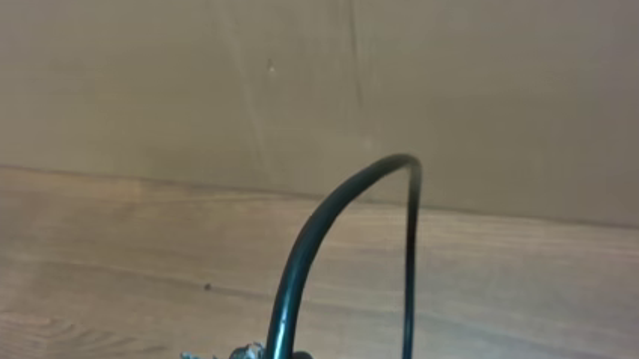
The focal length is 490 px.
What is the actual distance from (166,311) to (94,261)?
0.527 ft

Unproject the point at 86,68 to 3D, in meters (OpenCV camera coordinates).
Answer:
(-0.309, -0.147, 0.629)

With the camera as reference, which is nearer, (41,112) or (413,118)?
(413,118)

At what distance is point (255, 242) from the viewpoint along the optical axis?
0.68m

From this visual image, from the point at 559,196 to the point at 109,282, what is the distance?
0.60 metres

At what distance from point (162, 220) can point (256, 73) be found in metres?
0.30

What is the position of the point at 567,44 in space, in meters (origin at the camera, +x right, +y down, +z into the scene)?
(0.220, -0.120, 0.456)

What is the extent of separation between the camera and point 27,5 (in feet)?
1.88

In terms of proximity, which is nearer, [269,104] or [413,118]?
[413,118]

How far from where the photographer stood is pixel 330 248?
65.6cm

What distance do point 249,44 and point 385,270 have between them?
1.046ft

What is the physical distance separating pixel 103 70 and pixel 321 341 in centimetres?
44.3

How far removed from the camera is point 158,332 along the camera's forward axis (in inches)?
24.07

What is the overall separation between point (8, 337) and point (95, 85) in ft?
1.22

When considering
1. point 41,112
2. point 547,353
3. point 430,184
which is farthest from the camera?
point 41,112

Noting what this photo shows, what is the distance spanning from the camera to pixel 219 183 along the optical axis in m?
0.75

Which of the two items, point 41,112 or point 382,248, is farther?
point 41,112

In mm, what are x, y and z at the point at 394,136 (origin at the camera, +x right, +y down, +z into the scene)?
(87, -51, 592)

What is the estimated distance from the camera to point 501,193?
621mm

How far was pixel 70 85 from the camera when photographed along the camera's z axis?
0.67m

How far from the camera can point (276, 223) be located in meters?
0.70

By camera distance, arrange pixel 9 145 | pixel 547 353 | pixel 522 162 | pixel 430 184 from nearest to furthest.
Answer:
pixel 547 353 → pixel 522 162 → pixel 430 184 → pixel 9 145

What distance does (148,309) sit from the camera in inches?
25.02
